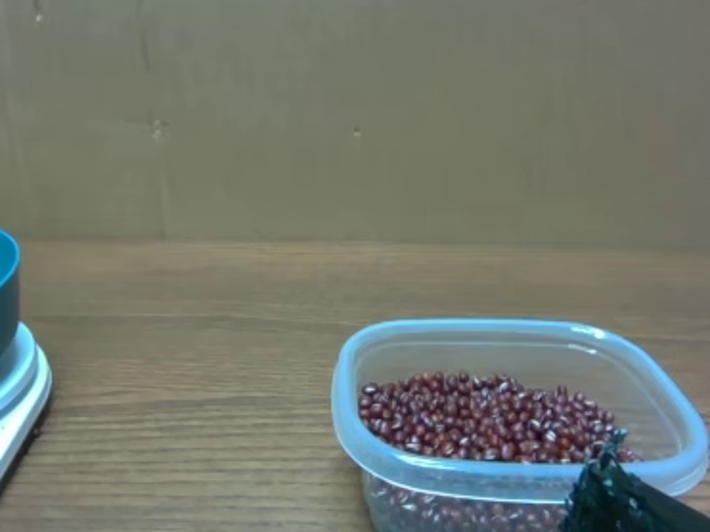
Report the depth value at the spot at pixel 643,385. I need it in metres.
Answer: 0.326 metres or so.
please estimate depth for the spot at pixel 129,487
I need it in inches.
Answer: Roughly 12.8 inches from the viewpoint.
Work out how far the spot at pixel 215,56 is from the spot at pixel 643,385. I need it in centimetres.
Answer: Straight line: 42.9 centimetres.
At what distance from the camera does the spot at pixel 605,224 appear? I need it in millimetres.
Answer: Estimated at 641 millimetres.
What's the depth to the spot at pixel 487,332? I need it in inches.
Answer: About 13.9 inches.
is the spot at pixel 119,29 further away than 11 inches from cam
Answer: Yes.
